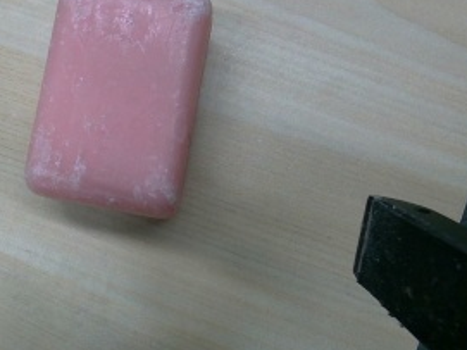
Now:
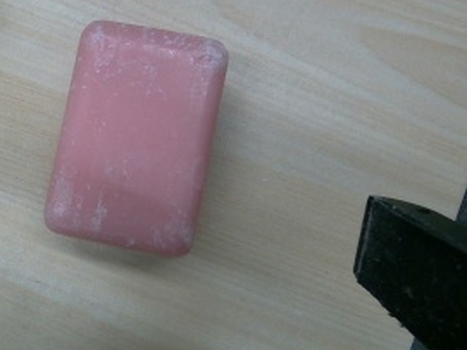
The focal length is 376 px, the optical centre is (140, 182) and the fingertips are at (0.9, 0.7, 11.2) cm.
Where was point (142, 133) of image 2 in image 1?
[121, 87]
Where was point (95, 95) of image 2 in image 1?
[73, 50]
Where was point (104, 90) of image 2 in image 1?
[82, 45]
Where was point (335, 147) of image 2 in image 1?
[335, 103]
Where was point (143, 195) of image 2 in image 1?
[123, 150]
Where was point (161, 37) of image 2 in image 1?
out of view
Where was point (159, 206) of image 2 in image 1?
[139, 160]
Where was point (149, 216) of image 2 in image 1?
[128, 171]
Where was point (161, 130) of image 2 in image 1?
[140, 82]
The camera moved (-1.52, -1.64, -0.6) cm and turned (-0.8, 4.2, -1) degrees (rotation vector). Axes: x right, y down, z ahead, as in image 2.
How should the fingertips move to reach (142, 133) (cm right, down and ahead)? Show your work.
Same point in image 1: (121, 87)
Lens distortion: small
Without the rotation = (121, 87) rotated by (0.8, -4.2, 1) degrees = (95, 80)
Disparity in y = 80 - 133 = -53 px
Pixels from centre = 80 - 182 = -102 px
Depth = (focal length * move down - pixels from centre * move ahead) / disparity = (376 * (-1.64) - (-102) * (-0.6)) / (-53) = (-616.64 - 61.2) / (-53) = -677.84 / (-53) = 12.8 cm
Right of the camera = (x - centre x) * depth / focal length = (142 - 140) * 12.8 / 376 = 0.1 cm
Down from the camera = (y - centre y) * depth / focal length = (133 - 182) * 12.8 / 376 = -1.7 cm
From the fingertips = (right, down, depth) - fingertips = (0.1, -1.7, 12.8) - (0.9, 0.7, 11.2) = (-0.8, -2.4, 1.6) cm
Between the fingers? no
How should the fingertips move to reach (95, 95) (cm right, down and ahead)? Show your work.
Same point in image 1: (73, 50)
Lens distortion: small
Without the rotation = (73, 50) rotated by (0.8, -4.2, 1) degrees = (46, 41)
Disparity in y = 41 - 95 = -54 px
Pixels from centre = 41 - 182 = -141 px
Depth = (focal length * move down - pixels from centre * move ahead) / disparity = (376 * (-1.64) - (-141) * (-0.6)) / (-54) = (-616.64 - 84.6) / (-54) = -701.24 / (-54) = 13.0 cm
Right of the camera = (x - centre x) * depth / focal length = (95 - 140) * 13.0 / 376 = -1.6 cm
Down from the camera = (y - centre y) * depth / focal length = (95 - 182) * 13.0 / 376 = -3.0 cm
From the fingertips = (right, down, depth) - fingertips = (-1.6, -3.0, 13.0) - (0.9, 0.7, 11.2) = (-2.5, -3.7, 1.8) cm
Between the fingers? no
